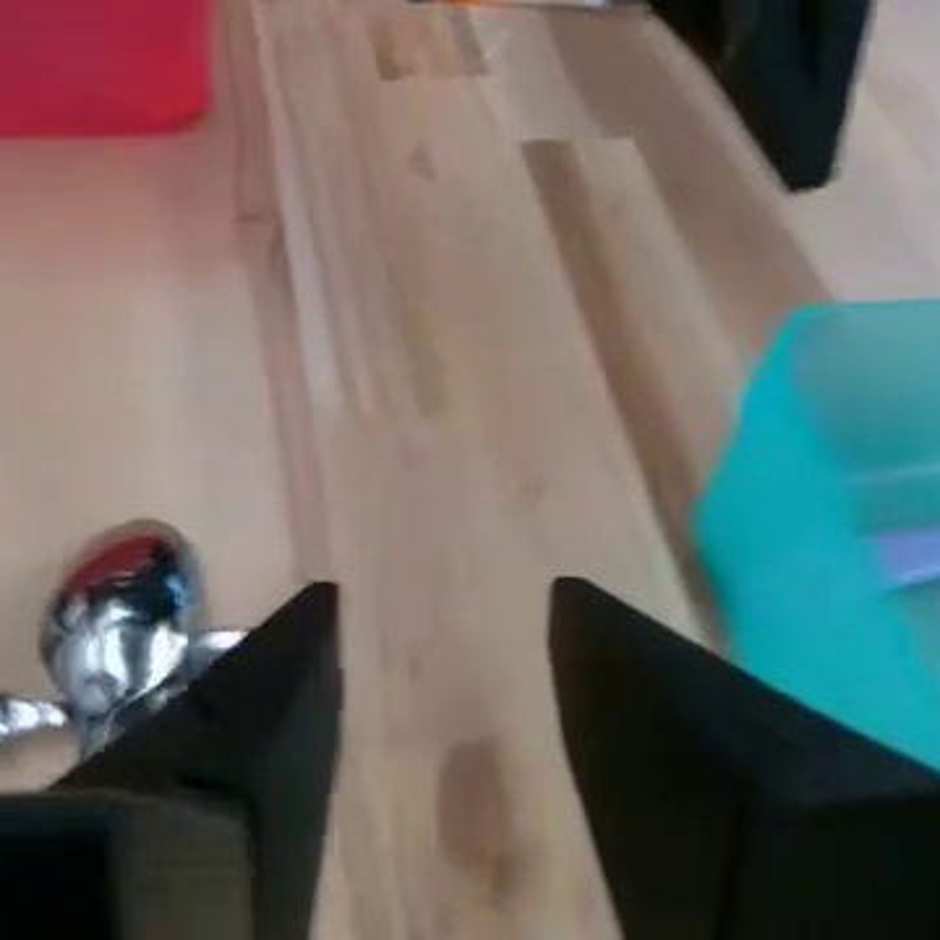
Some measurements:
- the spoon at 938,552 lateral side: right
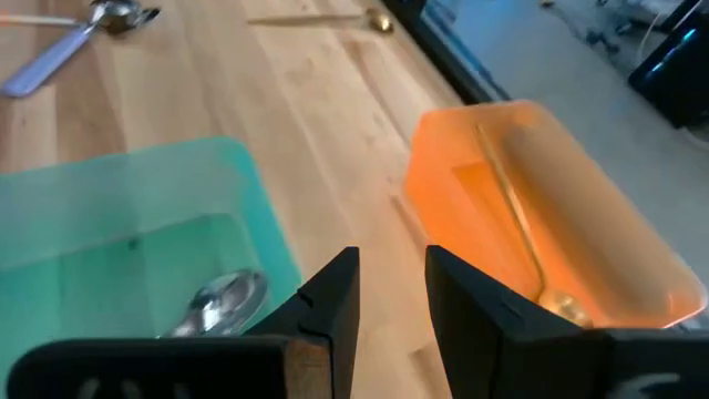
- the gold spoon at 555,299 lateral side: right
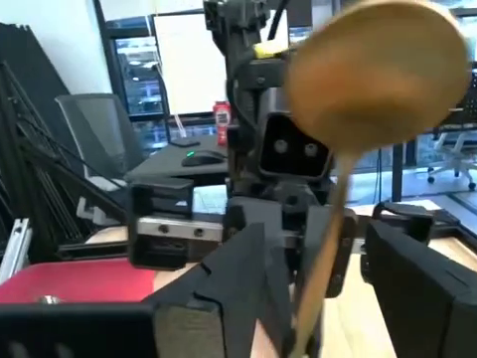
- the gold-brass spoon at 377,81 lateral side: right
